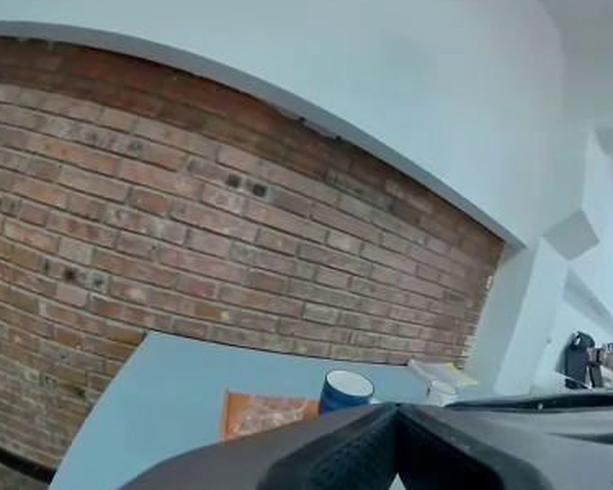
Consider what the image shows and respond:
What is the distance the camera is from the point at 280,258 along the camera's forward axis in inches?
28.54

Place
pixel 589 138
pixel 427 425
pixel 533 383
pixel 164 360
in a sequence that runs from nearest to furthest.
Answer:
pixel 427 425
pixel 164 360
pixel 589 138
pixel 533 383

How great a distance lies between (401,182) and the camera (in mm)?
794

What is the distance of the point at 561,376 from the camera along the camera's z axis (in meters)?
0.966

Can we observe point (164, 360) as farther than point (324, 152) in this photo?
No

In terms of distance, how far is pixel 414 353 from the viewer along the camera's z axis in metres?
0.839

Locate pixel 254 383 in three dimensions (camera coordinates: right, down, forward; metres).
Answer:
(-0.137, 0.312, 0.539)

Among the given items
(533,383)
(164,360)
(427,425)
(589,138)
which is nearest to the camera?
(427,425)

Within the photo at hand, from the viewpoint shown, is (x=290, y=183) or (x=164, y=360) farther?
(x=290, y=183)

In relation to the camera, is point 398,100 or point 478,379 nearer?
point 398,100

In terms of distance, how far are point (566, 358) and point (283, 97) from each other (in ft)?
8.347

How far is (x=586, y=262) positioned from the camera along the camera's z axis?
920 mm

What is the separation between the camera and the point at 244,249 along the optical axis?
2.310 ft

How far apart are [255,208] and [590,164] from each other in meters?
1.352

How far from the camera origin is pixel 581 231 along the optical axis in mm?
662

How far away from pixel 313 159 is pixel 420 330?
725 millimetres

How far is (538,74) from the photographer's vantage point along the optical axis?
772mm

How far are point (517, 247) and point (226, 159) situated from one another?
1.178 metres

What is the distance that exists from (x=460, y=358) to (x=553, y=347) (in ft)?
3.798

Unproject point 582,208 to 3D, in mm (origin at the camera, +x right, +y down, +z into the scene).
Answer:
(1059, -209, 592)

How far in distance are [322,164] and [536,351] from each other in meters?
1.289

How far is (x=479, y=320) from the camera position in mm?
917

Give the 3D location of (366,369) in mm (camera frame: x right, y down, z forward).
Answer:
(183, 415, 736)
